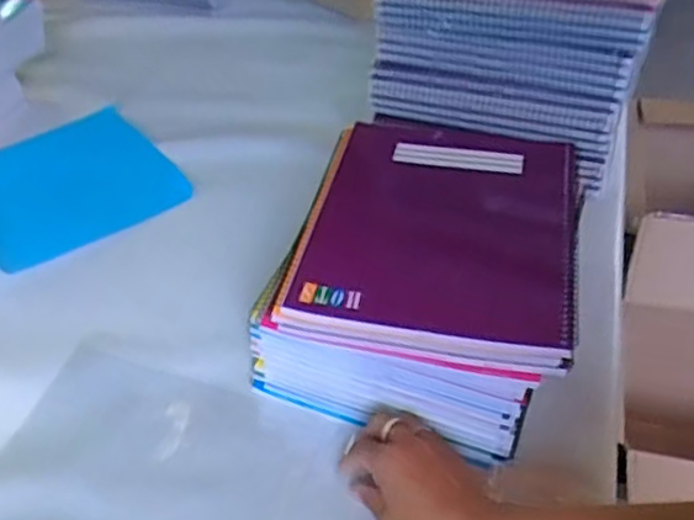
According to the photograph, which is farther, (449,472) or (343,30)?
(343,30)

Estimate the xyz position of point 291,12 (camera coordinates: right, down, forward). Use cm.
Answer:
(-8.5, -37.9, 114.5)

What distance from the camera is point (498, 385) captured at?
0.515 m

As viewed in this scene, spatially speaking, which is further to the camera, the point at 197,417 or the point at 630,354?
the point at 630,354

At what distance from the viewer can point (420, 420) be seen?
568mm

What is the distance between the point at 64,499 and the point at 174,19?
0.800 m

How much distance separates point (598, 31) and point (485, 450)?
0.384 meters

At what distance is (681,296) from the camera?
1129 millimetres

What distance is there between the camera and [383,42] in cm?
76.6

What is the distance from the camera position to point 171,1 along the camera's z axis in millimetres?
1137

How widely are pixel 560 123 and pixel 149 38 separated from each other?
0.631 meters

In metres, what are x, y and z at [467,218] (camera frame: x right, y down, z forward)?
(0.131, -0.045, 0.822)

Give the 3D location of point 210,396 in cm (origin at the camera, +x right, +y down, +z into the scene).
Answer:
(-11.4, 11.3, 61.7)

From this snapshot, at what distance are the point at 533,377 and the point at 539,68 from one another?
0.340m

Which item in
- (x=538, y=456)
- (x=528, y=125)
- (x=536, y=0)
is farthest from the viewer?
(x=538, y=456)

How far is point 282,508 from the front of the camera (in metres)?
0.542

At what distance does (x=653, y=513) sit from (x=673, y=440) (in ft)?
3.173

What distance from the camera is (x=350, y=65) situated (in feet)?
3.139

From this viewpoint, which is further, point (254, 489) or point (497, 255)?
point (497, 255)

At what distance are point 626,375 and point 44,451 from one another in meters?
0.971

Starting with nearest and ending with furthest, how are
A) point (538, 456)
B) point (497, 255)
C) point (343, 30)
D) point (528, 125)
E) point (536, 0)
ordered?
point (536, 0) → point (528, 125) → point (497, 255) → point (538, 456) → point (343, 30)

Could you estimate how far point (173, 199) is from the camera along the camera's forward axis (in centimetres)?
80.0

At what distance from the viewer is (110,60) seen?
1.038 meters
